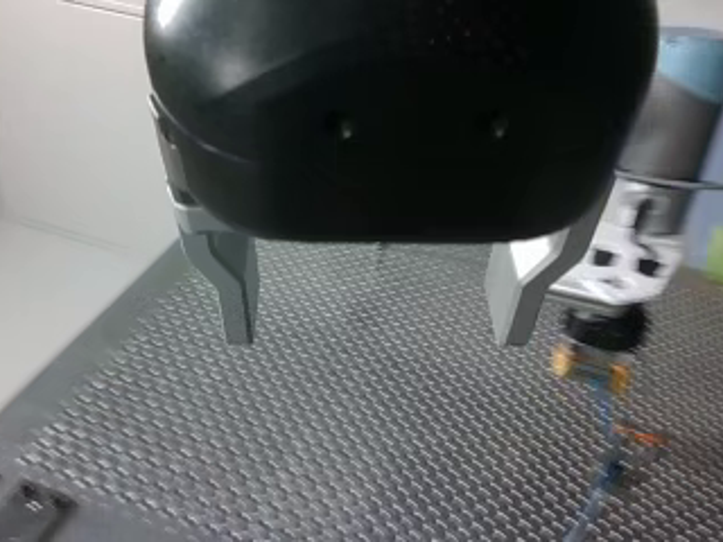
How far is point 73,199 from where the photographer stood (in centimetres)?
196.0

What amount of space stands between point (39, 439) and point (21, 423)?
0.090 ft

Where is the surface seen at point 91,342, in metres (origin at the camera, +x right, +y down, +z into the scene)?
(-0.289, 0.076, 0.721)

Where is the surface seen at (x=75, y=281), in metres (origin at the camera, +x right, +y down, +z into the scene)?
(-0.793, 0.028, 1.873)

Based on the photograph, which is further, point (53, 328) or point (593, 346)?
point (53, 328)

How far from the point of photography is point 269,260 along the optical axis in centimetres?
89.0

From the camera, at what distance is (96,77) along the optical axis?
171.9 centimetres

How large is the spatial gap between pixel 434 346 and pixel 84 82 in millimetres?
1353

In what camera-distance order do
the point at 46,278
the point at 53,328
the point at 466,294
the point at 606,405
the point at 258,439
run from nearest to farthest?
the point at 258,439, the point at 606,405, the point at 466,294, the point at 53,328, the point at 46,278

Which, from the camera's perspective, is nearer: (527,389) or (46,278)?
(527,389)

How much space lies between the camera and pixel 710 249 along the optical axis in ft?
3.436

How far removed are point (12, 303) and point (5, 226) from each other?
380 mm

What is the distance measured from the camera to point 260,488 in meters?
0.603

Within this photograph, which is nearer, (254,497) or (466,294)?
(254,497)

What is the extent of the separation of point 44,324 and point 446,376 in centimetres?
131.7

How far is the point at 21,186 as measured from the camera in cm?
199.0

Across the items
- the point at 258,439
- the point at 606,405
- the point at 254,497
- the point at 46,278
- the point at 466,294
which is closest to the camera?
the point at 254,497

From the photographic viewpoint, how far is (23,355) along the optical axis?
63.73 inches

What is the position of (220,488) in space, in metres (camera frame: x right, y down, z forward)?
(-0.125, 0.193, 0.596)

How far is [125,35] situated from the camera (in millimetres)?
1629

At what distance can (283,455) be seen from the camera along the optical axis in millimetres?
636

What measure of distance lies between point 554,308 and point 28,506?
62.1 cm

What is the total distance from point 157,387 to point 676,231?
498 mm
